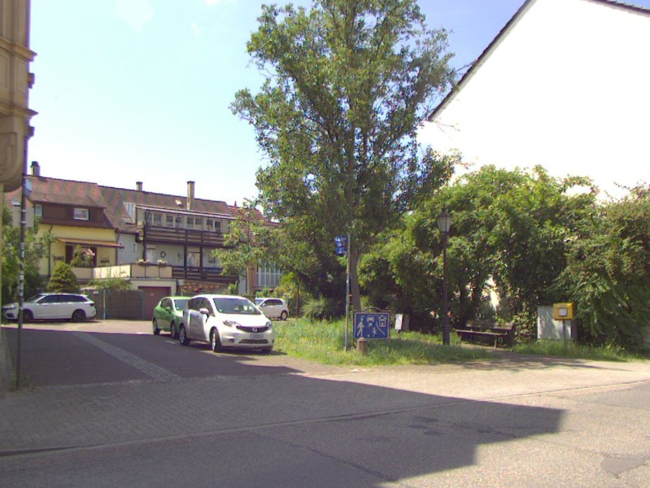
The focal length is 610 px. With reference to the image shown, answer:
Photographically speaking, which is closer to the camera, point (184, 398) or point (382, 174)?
point (184, 398)

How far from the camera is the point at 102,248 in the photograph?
43940 millimetres

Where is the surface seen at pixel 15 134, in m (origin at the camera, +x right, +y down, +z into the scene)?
(-4.51, -1.53, 8.66)

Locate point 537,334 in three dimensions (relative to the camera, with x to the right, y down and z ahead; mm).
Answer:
(6508, 2705, 19095)

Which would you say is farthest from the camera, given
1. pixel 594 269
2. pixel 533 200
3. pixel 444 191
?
pixel 444 191

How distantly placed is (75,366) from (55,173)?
38.1 m

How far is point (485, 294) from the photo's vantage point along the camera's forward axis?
85.6ft

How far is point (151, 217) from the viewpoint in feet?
155

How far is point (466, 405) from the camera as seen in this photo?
878 cm

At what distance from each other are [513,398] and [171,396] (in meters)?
5.22

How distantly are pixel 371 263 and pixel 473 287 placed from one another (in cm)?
438

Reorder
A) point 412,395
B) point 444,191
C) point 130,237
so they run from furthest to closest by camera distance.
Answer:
point 130,237, point 444,191, point 412,395

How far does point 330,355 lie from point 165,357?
385 cm

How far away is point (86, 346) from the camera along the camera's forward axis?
1490 centimetres

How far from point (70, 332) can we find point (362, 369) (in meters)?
11.9

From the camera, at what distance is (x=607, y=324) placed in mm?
17611

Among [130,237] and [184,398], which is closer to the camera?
[184,398]

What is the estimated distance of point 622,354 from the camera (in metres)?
16.7

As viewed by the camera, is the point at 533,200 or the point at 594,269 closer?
the point at 594,269

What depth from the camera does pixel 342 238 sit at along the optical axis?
1721cm

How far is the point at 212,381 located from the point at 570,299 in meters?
12.3

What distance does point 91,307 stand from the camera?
31165 millimetres

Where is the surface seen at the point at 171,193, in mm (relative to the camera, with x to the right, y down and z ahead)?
(-13318, -4218, 52018)
